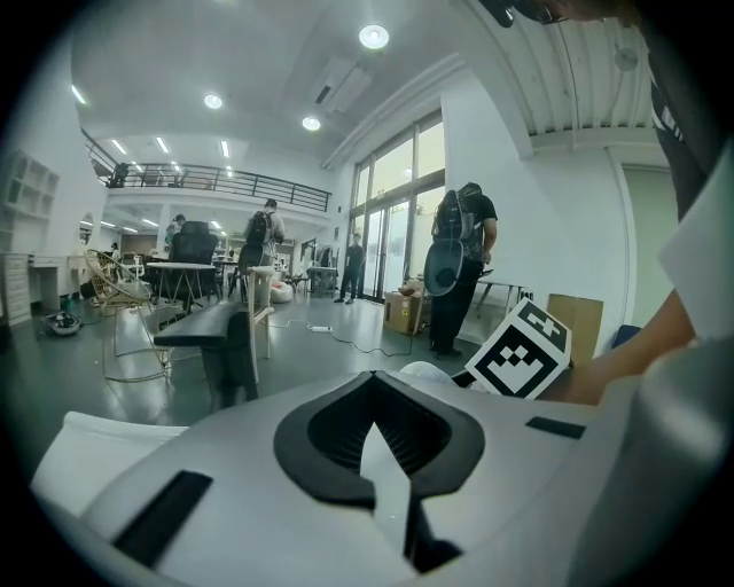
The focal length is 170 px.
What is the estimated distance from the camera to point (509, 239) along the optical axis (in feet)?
5.54

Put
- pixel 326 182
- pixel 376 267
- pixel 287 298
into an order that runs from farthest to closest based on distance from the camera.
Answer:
pixel 326 182 > pixel 376 267 > pixel 287 298

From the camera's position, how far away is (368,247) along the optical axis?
4448mm

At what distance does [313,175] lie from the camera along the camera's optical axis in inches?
207.40

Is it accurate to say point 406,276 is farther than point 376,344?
Yes

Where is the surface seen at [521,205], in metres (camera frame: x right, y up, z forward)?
(1.798, 1.005, 1.529)

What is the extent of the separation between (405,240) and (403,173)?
163.2cm

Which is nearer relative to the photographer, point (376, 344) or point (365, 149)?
point (376, 344)

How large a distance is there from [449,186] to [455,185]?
0.391 ft

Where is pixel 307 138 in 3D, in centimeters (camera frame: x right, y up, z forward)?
(-191.0, 482.5, 425.6)

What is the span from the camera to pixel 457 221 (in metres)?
1.20

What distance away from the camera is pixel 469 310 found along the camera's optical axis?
2022 millimetres

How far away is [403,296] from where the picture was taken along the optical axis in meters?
2.12

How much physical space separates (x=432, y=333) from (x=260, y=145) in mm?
6948

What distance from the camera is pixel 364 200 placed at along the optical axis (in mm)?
4713

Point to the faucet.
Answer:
(224, 343)

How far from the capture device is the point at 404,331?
2078 mm

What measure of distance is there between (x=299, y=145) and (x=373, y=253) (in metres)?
4.53
